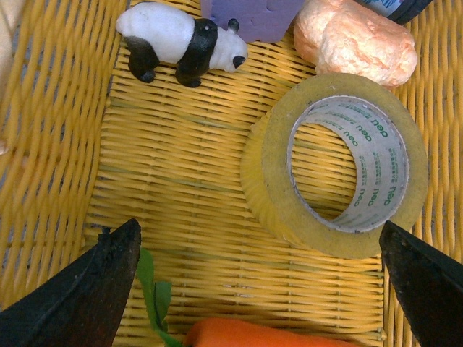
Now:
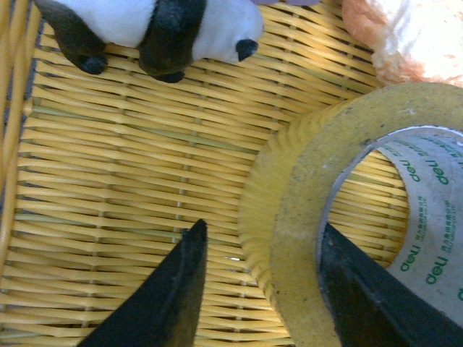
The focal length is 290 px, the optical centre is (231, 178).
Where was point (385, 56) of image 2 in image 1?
[320, 66]
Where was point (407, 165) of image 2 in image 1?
[348, 135]
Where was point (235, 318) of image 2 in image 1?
[241, 244]
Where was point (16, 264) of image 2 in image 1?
[97, 197]
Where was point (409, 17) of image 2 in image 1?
[327, 42]
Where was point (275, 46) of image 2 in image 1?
[255, 66]
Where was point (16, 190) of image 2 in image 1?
[99, 151]
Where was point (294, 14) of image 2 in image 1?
[266, 48]
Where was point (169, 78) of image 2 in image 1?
[192, 84]
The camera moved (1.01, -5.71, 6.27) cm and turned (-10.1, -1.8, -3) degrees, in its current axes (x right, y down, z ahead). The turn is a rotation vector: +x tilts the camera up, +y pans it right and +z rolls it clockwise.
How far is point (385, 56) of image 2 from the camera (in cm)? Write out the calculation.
Match in image 1: (320, 66)
Lens distortion: small
Corrected for the turn = (320, 66) rotated by (10.1, 1.8, 3) degrees = (346, 6)
Parallax in y = 6 - 56 = -50 px
Pixels from centre = 6 - 178 = -172 px
Depth = (focal length * move down - pixels from centre * move ahead) / parallax = (290 * (-5.71) - (-172) * 6.27) / (-50) = (-1655.9 - (-1078.44)) / (-50) = -577.46 / (-50) = 11.5 cm
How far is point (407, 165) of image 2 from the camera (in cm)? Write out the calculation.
Match in image 1: (348, 135)
Lens distortion: small
Corrected for the turn = (348, 135) rotated by (10.1, 1.8, 3) degrees = (368, 87)
Parallax in y = 87 - 165 = -78 px
Pixels from centre = 87 - 178 = -91 px
Depth = (focal length * move down - pixels from centre * move ahead) / parallax = (290 * (-5.71) - (-91) * 6.27) / (-78) = (-1655.9 - (-570.57)) / (-78) = -1085.33 / (-78) = 13.9 cm
